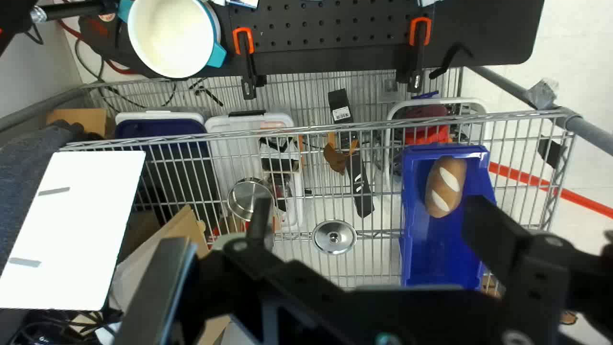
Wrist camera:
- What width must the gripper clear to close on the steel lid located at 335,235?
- In reality, the steel lid located at 335,235 is 9.2cm wide.
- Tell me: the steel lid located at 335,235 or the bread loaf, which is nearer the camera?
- Comparing the steel lid located at 335,235 and the bread loaf, the smaller distance from the camera belongs to the bread loaf.
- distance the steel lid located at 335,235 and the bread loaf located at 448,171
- In the real scene, the steel lid located at 335,235 and the bread loaf located at 448,171 are separated by 26.8cm, point to point.
